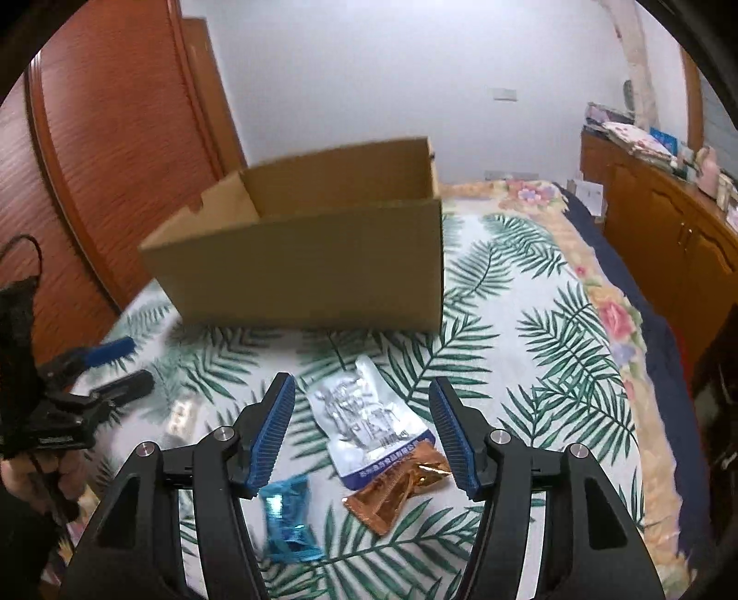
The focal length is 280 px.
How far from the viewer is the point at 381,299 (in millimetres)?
227

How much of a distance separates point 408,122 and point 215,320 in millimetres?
1877

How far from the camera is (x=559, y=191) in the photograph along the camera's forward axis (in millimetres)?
962

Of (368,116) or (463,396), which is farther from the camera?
(368,116)

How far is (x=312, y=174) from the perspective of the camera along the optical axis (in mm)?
389

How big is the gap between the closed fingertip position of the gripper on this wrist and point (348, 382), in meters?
0.077

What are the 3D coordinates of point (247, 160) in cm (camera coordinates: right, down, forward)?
(-93.3, -120.9, 199.1)

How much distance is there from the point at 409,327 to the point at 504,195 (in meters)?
1.073

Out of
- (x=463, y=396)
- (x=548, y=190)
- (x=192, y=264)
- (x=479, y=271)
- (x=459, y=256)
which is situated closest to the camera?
(x=463, y=396)

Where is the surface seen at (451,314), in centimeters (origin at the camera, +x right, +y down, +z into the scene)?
(8.5, 0.7, 25.7)

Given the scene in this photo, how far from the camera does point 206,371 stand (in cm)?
25.8

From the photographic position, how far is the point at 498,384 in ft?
0.636

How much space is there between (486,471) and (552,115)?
220.2 centimetres

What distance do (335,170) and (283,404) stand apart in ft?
1.193

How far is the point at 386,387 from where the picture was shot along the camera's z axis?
0.658ft

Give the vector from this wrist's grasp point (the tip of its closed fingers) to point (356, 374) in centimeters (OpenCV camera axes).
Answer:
(-0.4, 1.4, 7.9)

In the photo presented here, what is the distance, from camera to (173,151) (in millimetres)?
791

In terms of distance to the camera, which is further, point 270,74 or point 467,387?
point 270,74

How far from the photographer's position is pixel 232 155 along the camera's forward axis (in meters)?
1.761

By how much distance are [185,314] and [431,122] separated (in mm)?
1900

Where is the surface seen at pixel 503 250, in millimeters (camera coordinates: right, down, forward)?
(176, -69, 315)

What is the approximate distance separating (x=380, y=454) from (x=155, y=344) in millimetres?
323

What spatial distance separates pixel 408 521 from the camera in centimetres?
13.6

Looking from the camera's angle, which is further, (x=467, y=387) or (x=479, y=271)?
(x=479, y=271)

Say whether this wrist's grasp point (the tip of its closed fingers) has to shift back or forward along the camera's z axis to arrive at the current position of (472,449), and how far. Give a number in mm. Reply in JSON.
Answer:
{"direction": "back", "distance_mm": 58}

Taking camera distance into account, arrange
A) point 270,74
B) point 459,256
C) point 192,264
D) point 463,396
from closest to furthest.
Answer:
point 463,396 < point 192,264 < point 459,256 < point 270,74

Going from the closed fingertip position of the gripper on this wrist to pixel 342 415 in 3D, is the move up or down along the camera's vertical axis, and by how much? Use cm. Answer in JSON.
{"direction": "down", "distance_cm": 3.8}
